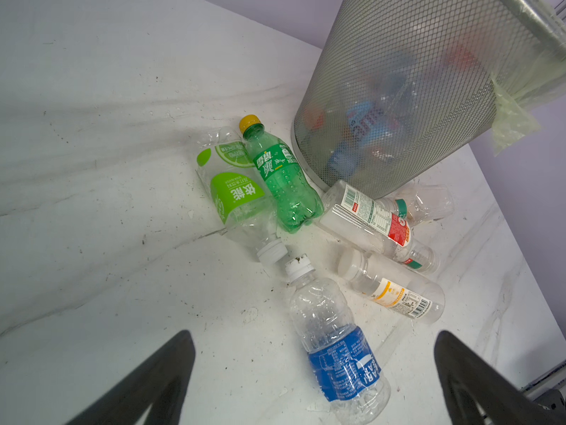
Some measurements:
<question>If the white-capped bottle at (394, 287) were nudged slightly to the right from the camera's view, would the white-capped bottle at (394, 287) and the white cap at (274, 251) end up further apart or closer together?</question>
<answer>further apart</answer>
<question>A person stands across from the camera looking straight at it. To that person, is the white cap at (274, 251) on the left or right side of the white-capped bottle at (394, 287)?</question>
<answer>right</answer>
